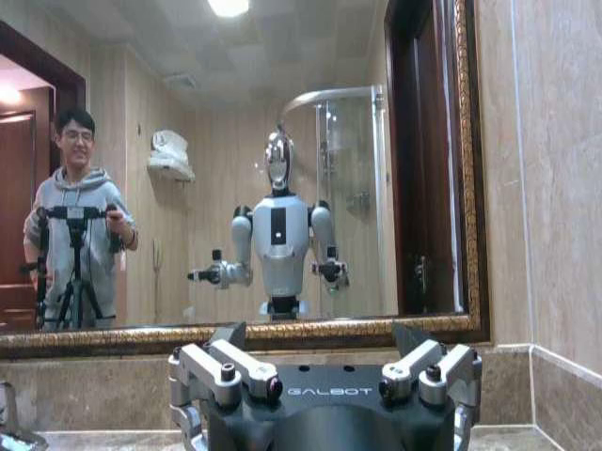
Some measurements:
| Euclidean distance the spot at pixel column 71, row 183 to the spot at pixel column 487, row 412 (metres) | 1.41 |
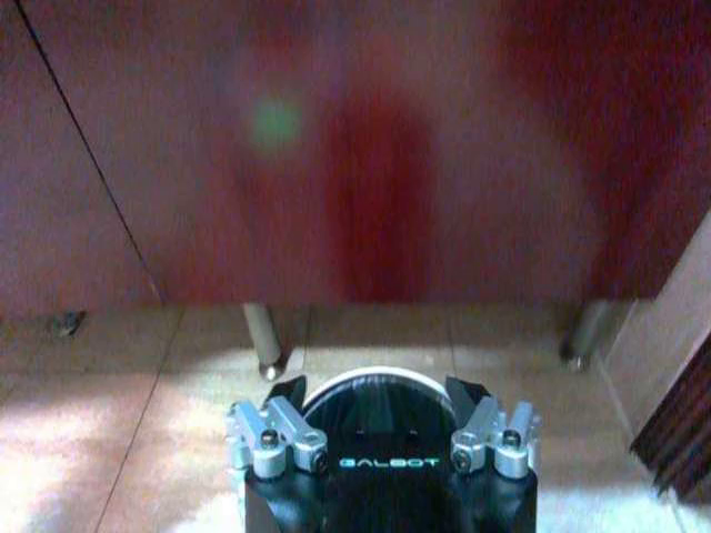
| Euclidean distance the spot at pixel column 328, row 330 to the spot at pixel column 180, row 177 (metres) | 0.40 |
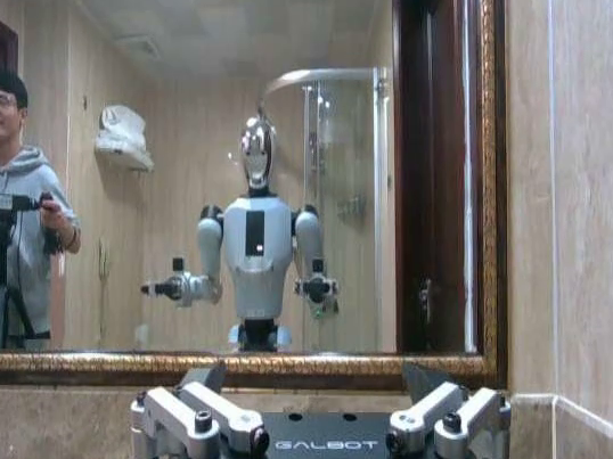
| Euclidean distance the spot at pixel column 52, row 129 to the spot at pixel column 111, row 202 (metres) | 0.32 |
